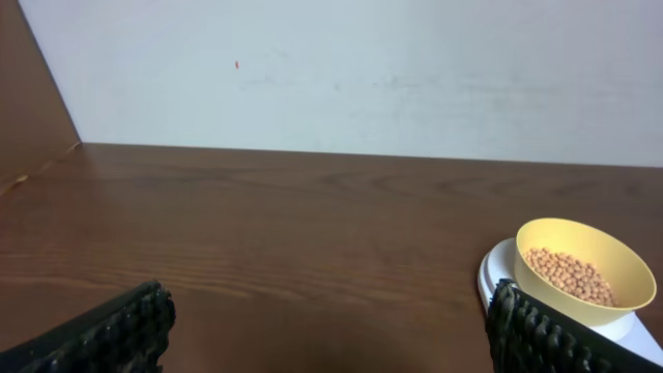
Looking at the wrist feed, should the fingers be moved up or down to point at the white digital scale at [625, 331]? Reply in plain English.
Direction: down.
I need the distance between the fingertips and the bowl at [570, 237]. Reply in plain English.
My estimate: 38.8 cm.
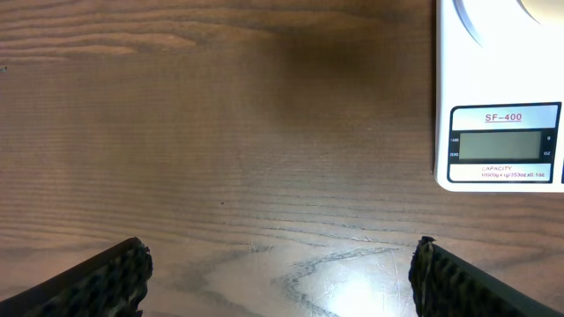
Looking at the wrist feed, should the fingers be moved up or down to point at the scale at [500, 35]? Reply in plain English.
Direction: up.
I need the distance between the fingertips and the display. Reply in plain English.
My estimate: 18.1 cm.
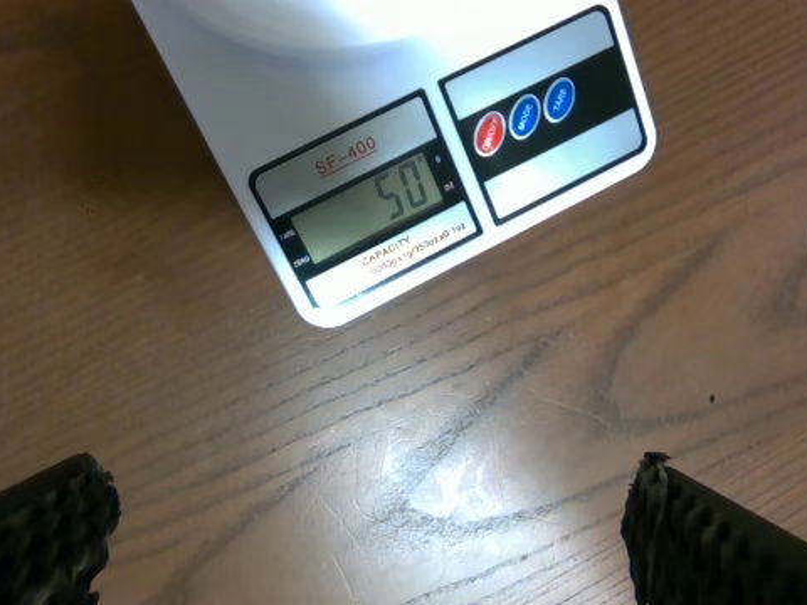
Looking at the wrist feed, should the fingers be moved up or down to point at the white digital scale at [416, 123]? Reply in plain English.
Direction: up.
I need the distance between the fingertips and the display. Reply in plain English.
My estimate: 12.0 cm.
